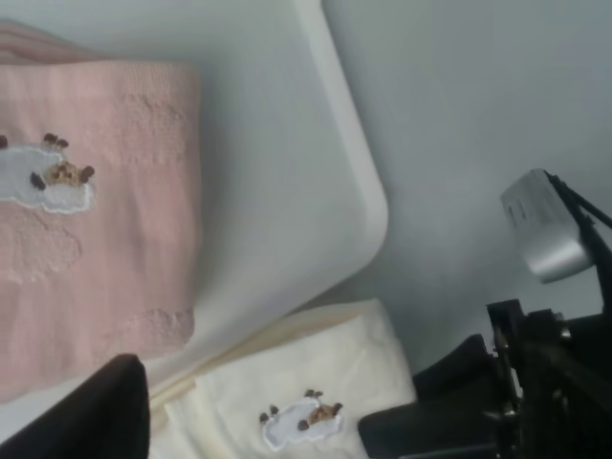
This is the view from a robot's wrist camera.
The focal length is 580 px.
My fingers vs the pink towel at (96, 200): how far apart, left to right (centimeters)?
8.2 to the left
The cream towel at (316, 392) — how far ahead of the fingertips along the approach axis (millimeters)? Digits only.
144
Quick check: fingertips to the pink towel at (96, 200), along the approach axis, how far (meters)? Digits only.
0.102
